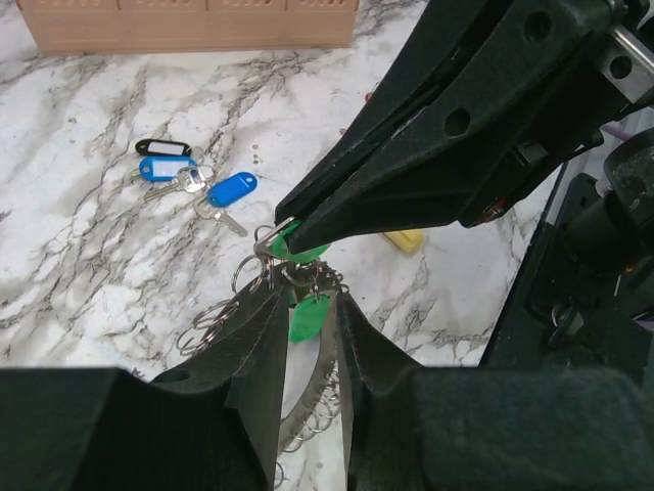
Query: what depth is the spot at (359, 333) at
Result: Seen from the camera, the spot at (359, 333) lies at a depth of 4.0 inches.
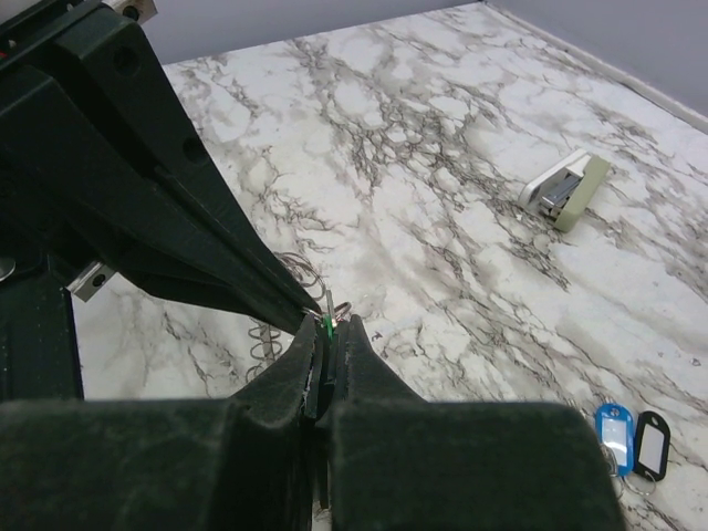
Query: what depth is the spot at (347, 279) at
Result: Seen from the camera, the spot at (347, 279) lies at a depth of 14.6 inches.
